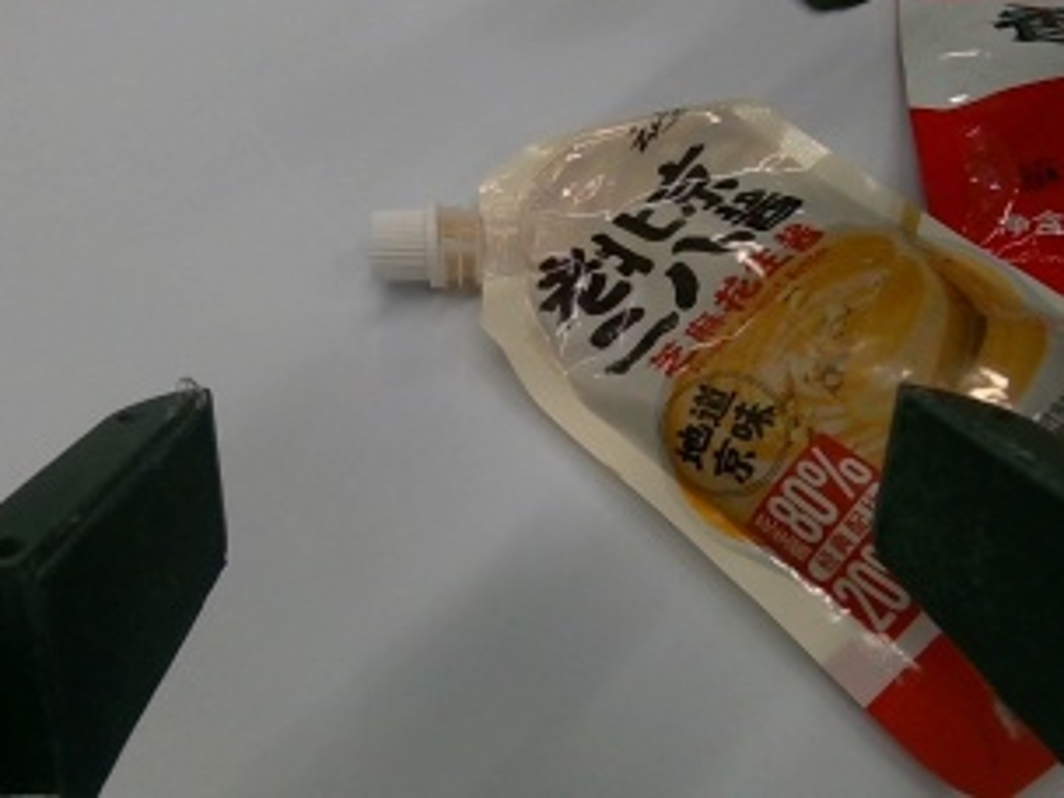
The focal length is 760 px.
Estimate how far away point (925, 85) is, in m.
0.20
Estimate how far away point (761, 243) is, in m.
0.16
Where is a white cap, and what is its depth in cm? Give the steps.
Location: (425, 239)
Edge pixels: (372, 246), (477, 246)
Size in the image = 477 - 372 = 105 px
Physical size: about 2.5 cm
Distance from the camera = focal length * physical size / size in the image = 760 * 2.5 / 105 = 18.1 cm
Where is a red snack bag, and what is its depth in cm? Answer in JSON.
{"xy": [1055, 43], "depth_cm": 19.5}
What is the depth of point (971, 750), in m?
0.12
